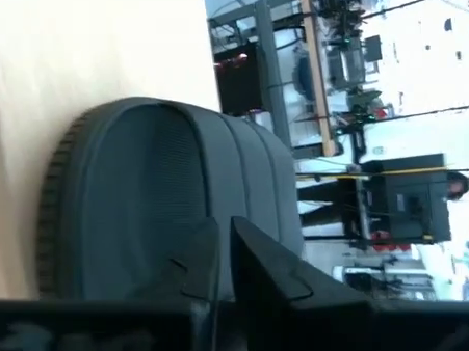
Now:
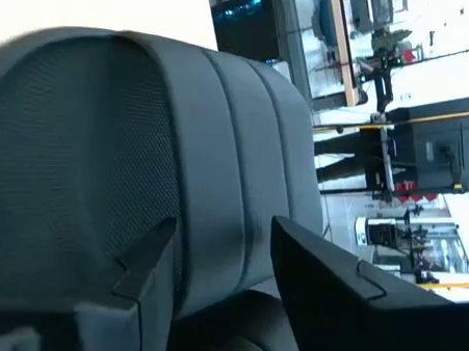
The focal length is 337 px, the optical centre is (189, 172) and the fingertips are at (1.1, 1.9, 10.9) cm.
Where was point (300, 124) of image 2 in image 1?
[283, 172]
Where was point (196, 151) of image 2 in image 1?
[218, 189]
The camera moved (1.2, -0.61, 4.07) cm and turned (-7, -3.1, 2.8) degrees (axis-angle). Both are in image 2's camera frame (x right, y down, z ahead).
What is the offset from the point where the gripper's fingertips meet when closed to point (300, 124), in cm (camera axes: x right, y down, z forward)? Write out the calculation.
In image 1: (283, 172)
Lens distortion: small
Without the rotation = (283, 172) rotated by (7, 3.1, -2.8) degrees = (303, 125)
Parallax in x = 303 - 300 = 3 px, too small to triangulate
Depth by eye ≈ 14.0 cm
Right of the camera = (x - centre x) * depth / focal length = (300 - 189) * 14.0 / 337 = 4.6 cm
Down from the camera = (y - centre y) * depth / focal length = (124 - 172) * 14.0 / 337 = -2.0 cm
From the fingertips = (right, down, depth) - fingertips = (4.6, -2.0, 14.0) - (1.1, 1.9, 10.9) = (3.5, -3.9, 3.1) cm
Is that point where the fingertips would close? no
